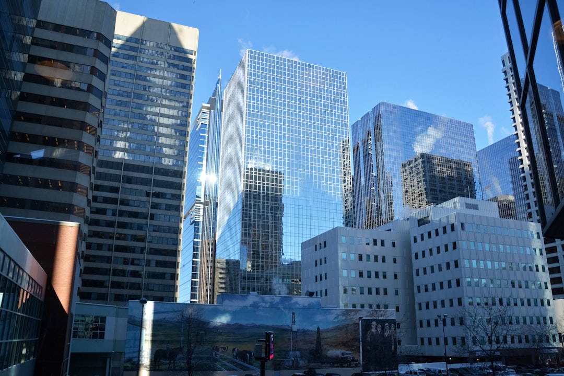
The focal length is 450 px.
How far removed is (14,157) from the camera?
76.1m

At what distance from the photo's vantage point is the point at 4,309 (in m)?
21.2

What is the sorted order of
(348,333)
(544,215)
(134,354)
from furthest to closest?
(348,333) > (134,354) > (544,215)

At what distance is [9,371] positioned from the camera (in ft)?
80.6

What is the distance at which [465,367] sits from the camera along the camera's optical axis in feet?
249

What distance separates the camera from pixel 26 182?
7575cm

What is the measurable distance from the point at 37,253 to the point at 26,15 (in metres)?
35.9

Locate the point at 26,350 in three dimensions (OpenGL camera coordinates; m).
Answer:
(-16.63, -10.57, -29.44)

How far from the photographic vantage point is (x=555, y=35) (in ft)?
30.1

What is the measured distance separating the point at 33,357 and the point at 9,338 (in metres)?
10.7

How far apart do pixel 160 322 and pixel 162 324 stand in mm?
443

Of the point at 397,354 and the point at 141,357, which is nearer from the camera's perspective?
the point at 141,357

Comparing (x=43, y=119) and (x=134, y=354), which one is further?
(x=43, y=119)

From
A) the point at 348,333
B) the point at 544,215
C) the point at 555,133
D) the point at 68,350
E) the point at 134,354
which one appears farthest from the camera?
the point at 348,333

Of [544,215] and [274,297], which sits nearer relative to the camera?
[544,215]

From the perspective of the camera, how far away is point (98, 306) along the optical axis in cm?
7025

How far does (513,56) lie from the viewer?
52.6 feet

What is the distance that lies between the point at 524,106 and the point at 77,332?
69.5m

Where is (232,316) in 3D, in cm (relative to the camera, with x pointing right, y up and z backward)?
(-760, -1981, -6950)

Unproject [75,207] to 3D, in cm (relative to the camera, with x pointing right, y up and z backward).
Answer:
(-3504, -324, -7681)

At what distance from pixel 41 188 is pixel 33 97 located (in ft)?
54.4

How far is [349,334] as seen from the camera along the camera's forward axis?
74.8 m

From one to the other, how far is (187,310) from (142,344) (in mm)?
7636
